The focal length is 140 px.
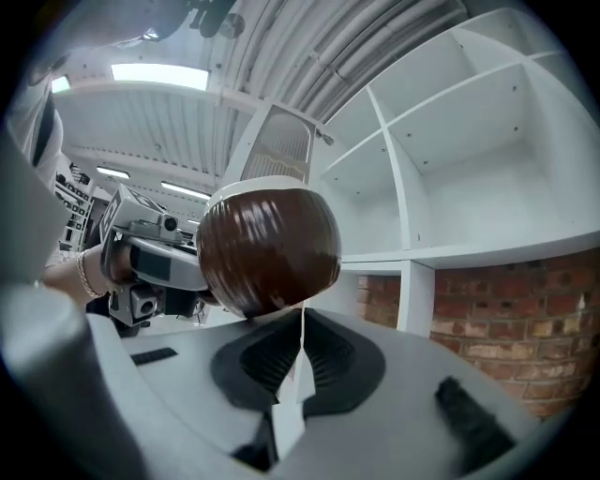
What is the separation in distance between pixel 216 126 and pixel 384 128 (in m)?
2.28

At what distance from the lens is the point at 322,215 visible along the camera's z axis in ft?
0.32

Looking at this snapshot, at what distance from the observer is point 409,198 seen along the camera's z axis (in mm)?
230

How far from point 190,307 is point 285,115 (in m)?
0.72

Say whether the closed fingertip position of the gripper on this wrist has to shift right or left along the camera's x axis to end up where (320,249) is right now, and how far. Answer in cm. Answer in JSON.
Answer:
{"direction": "right", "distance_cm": 1.9}

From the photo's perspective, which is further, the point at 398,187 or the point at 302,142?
the point at 302,142

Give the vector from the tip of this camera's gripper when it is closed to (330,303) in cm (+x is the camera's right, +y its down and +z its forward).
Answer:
(10.2, 15.9, 32.8)

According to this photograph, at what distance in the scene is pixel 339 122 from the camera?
21.13 inches

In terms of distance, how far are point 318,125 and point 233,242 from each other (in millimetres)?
755

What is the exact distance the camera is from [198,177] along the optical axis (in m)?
2.52

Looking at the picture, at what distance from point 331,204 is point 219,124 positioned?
2138 mm

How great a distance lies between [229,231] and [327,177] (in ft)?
1.70

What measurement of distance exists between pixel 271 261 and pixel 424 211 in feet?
1.29

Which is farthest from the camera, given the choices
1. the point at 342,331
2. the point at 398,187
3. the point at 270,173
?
the point at 270,173

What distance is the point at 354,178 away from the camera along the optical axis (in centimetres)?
48.9

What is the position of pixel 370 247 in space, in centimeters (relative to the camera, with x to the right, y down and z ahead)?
(27.3, 3.7, 52.4)

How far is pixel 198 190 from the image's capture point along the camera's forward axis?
3033 mm

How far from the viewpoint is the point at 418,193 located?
0.28 metres

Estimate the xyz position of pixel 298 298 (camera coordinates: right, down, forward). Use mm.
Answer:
(-2, 32, 71)

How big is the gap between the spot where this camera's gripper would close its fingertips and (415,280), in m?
0.22

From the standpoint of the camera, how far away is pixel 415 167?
0.34 m

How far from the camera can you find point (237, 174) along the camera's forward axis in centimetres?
36.5

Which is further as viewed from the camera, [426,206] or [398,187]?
[426,206]

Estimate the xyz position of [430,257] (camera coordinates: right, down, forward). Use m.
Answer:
(0.189, 0.028, 0.164)

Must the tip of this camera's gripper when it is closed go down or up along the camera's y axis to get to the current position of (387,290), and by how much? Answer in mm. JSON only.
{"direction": "down", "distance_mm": 145}

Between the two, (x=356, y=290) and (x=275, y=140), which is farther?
(x=356, y=290)

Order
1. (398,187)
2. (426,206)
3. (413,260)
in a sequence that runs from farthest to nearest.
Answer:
(426,206) > (398,187) > (413,260)
